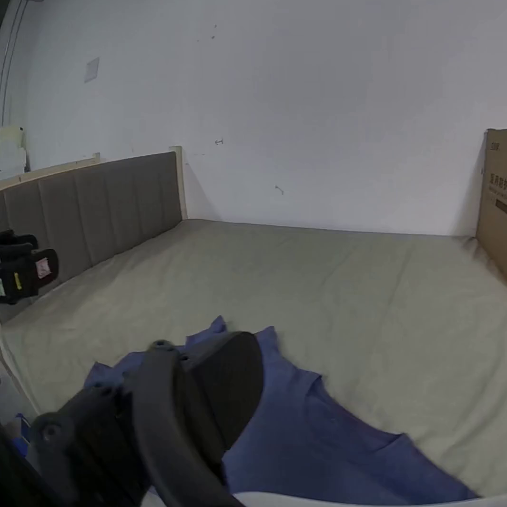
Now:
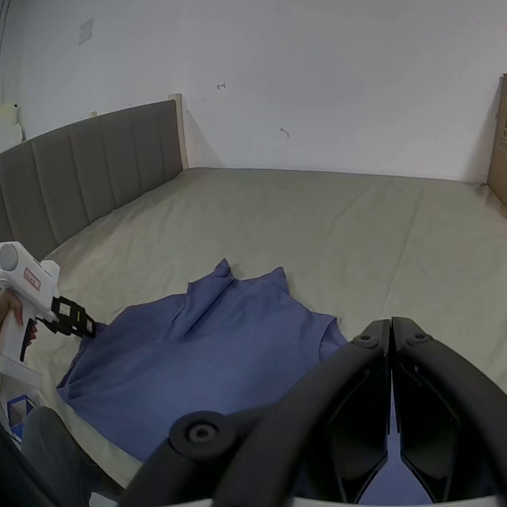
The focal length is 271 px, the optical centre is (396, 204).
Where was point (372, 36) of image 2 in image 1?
[361, 98]
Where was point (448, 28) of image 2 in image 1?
[433, 87]
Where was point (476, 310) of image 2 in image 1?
[454, 368]
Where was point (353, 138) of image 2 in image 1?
[344, 196]
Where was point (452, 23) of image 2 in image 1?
[437, 81]
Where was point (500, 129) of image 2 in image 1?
[485, 184]
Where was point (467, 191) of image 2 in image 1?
[455, 246]
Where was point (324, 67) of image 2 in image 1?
[316, 128]
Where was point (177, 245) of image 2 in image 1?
[176, 298]
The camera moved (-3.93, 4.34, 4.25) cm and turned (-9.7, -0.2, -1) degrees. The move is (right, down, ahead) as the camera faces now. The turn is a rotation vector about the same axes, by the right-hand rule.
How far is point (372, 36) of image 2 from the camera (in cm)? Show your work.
Same point in image 1: (361, 98)
Lens distortion: too large to triangulate
Depth by eye ≈ 95.1 cm
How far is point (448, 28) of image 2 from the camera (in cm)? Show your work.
Same point in image 1: (433, 87)
Lens distortion: too large to triangulate
Depth by eye ≈ 93.4 cm
